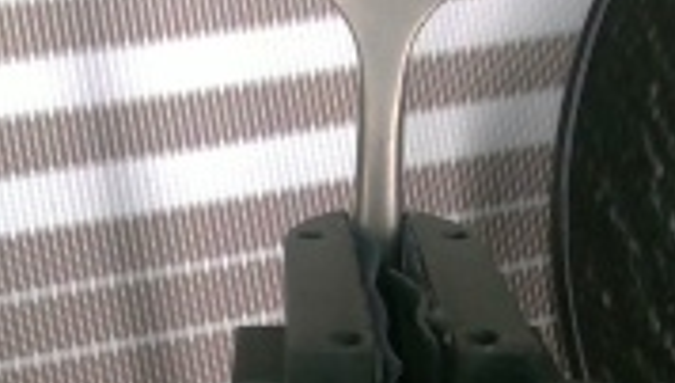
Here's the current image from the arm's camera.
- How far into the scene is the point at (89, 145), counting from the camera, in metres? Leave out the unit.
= 0.161
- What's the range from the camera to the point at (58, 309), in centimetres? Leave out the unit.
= 15.9
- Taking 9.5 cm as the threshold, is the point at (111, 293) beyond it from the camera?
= yes
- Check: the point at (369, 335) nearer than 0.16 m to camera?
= yes
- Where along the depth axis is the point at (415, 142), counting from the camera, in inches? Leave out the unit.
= 6.9
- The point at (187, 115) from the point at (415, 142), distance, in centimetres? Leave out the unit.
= 4.7
